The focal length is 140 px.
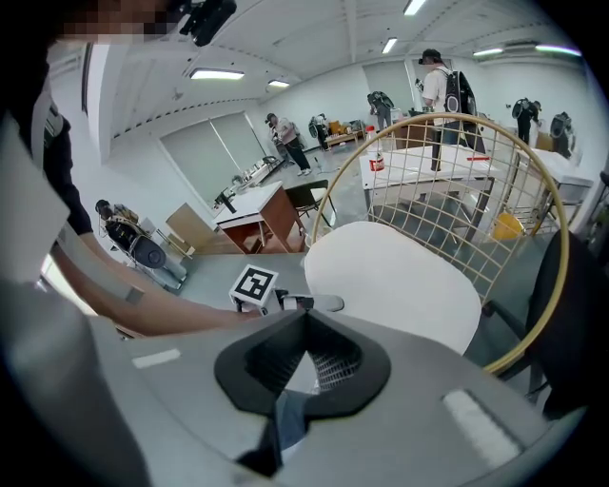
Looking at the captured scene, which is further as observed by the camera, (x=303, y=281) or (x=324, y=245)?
(x=303, y=281)

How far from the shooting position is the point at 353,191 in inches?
74.74

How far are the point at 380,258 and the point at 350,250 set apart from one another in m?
0.07

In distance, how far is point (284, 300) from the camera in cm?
25.4

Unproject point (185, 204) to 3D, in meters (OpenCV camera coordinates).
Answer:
(-2.354, -0.720, 2.243)

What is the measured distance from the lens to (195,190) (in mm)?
2424

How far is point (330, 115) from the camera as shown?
362.7cm

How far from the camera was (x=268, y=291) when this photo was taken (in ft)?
0.73

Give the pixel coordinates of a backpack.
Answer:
[453, 95]

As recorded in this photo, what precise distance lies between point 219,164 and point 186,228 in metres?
1.87

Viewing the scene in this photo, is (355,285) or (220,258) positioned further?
(220,258)

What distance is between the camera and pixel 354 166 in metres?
2.44

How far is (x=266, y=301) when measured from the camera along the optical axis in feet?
0.72

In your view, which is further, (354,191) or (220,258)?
(354,191)

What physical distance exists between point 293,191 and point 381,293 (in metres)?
1.08

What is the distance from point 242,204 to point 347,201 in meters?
1.31

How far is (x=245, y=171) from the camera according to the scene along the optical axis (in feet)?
12.52

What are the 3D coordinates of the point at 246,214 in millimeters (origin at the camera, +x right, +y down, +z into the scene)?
(-392, -181, 888)
